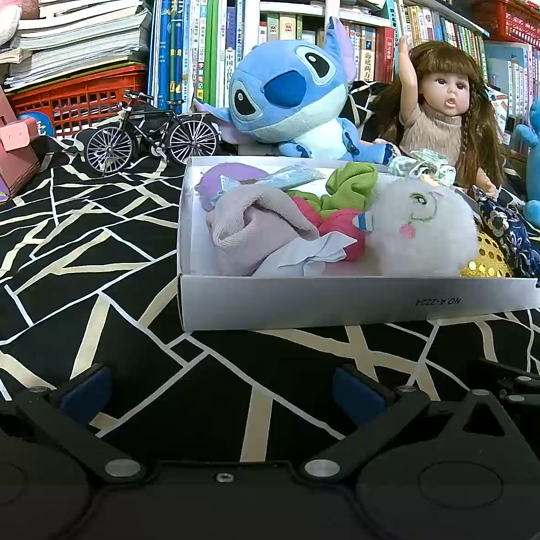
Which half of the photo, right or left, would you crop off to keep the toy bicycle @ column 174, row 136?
right
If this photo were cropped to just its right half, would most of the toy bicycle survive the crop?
no
